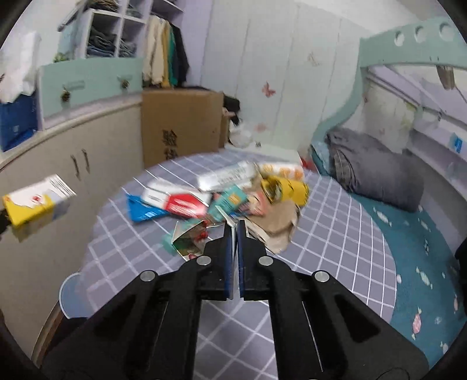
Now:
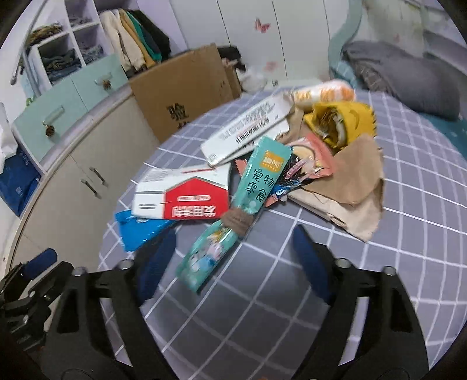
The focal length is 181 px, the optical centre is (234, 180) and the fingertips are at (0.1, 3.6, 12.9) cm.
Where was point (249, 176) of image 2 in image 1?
[220, 201]
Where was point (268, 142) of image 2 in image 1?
[235, 188]
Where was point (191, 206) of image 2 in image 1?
[183, 207]
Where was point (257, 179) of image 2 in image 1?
[224, 204]
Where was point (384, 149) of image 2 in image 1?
[307, 214]
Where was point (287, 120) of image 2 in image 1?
[251, 181]
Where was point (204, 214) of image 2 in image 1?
[189, 214]
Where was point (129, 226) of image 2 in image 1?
[136, 205]
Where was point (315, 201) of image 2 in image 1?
[251, 225]
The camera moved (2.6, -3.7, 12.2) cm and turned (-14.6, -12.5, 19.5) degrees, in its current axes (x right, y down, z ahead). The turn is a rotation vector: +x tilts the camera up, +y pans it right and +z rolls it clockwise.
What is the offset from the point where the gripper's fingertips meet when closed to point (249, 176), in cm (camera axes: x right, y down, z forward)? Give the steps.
Match in image 1: (220, 201)
Lens distortion: small
With the camera's turn undone = (220, 201) rotated by (14.6, 12.5, -19.5) degrees = (259, 152)
Disparity in y = 152 - 176 = -24 px
Pixels from centre = 152 - 180 = -28 px
Depth = (focal length * move down - pixels from centre * move ahead) / disparity = (181 * (-3.7) - (-28) * 12.2) / (-24) = (-669.7 - (-341.6)) / (-24) = -328.1 / (-24) = 13.7 cm
Right of the camera = (x - centre x) * depth / focal length = (249 - 234) * 13.7 / 181 = 1.1 cm
Down from the camera = (y - centre y) * depth / focal length = (176 - 180) * 13.7 / 181 = -0.3 cm
From the fingertips = (right, down, depth) - fingertips = (1.1, -0.3, 13.7) - (0.1, 3.6, 12.9) = (1.0, -3.9, 0.8) cm
Between the fingers? no
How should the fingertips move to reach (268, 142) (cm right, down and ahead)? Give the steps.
Match in image 1: (235, 188)
Lens distortion: small
With the camera's turn undone = (235, 188) rotated by (14.6, 12.5, -19.5) degrees = (270, 134)
Disparity in y = 134 - 142 = -8 px, too small to triangulate
Depth: about 15.4 cm
Right of the camera = (x - centre x) * depth / focal length = (268 - 234) * 15.4 / 181 = 2.9 cm
Down from the camera = (y - centre y) * depth / focal length = (142 - 180) * 15.4 / 181 = -3.2 cm
From the fingertips = (right, down, depth) - fingertips = (2.9, -3.2, 15.4) - (0.1, 3.6, 12.9) = (2.8, -6.8, 2.5) cm
Between the fingers? no
